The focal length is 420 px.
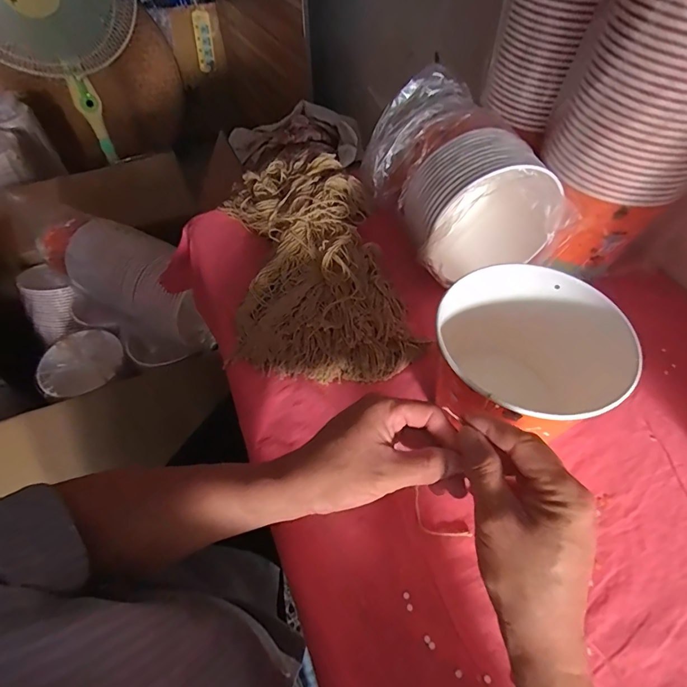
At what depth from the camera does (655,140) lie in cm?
41.2

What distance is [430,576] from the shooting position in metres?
0.371

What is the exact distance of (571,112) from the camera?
47.0 cm

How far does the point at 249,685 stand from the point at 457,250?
0.461 m

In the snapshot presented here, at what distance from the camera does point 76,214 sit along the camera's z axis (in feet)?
2.971

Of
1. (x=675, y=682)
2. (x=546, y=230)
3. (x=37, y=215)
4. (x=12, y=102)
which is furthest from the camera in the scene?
(x=12, y=102)

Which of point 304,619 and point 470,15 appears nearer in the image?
point 304,619

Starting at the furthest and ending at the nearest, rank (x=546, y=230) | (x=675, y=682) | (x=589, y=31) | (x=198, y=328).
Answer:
1. (x=198, y=328)
2. (x=546, y=230)
3. (x=589, y=31)
4. (x=675, y=682)

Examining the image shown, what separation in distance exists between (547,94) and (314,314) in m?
0.401

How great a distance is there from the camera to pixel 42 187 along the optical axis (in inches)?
45.71

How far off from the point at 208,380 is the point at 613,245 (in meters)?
0.687

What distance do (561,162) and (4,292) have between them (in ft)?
3.945

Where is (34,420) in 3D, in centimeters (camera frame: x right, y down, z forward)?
(-58.1, 14.6, 79.5)

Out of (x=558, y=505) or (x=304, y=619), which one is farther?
(x=304, y=619)

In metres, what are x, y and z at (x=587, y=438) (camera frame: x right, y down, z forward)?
(0.257, 0.100, 0.445)

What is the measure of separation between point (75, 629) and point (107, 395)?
635 millimetres

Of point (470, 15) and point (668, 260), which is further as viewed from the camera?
point (470, 15)

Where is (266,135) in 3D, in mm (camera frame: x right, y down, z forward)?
(-221, -593, 1208)

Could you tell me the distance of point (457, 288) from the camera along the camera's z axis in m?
0.396

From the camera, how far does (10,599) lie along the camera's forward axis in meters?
0.249

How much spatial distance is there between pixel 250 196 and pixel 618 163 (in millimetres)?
474

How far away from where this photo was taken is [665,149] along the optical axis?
0.414 m

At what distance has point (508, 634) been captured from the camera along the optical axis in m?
0.253
